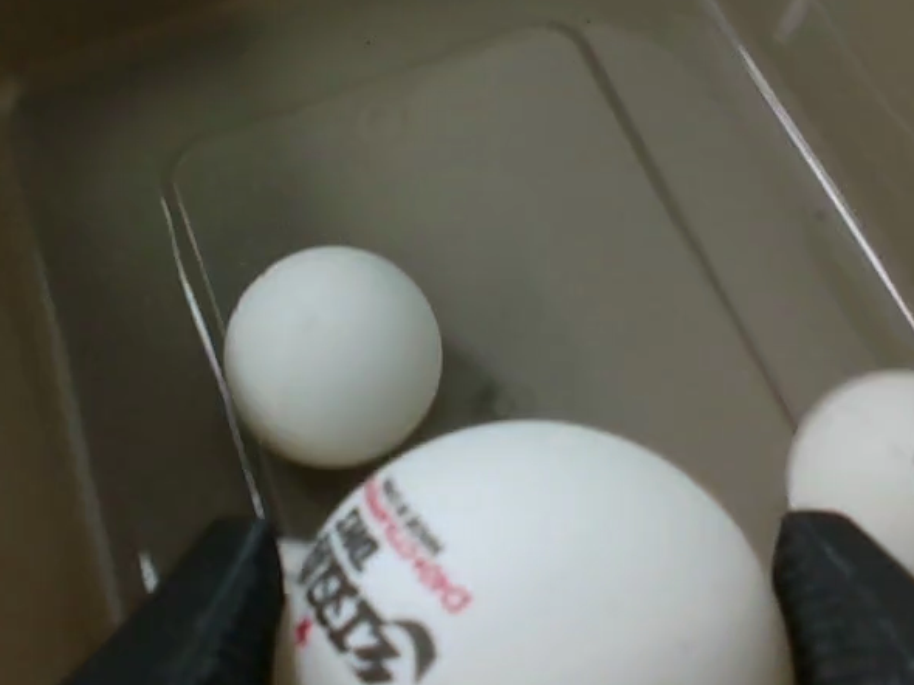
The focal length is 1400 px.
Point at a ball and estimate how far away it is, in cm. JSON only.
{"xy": [536, 639], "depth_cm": 8.9}
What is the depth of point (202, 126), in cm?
31.5
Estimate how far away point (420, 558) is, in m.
0.096
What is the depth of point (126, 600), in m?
0.255
